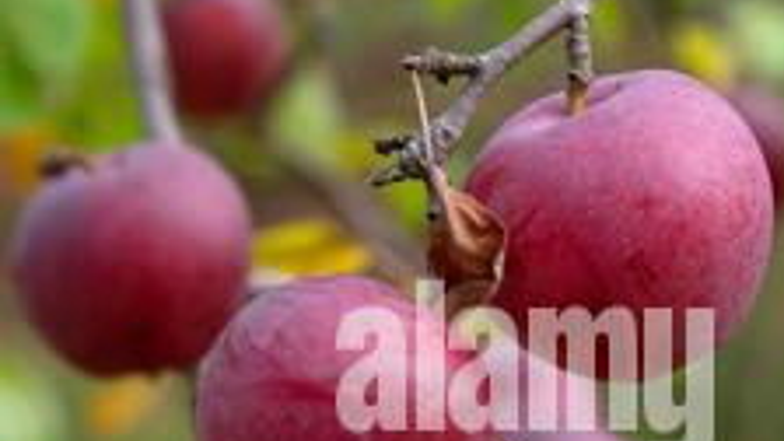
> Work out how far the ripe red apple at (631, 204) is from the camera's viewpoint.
689 millimetres.
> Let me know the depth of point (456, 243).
667 millimetres.
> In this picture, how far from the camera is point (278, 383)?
685 millimetres.
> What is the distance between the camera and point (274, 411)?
686 millimetres.
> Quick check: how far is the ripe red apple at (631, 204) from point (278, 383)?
73 millimetres.
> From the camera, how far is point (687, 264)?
695 millimetres.
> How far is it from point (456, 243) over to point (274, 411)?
49 millimetres.
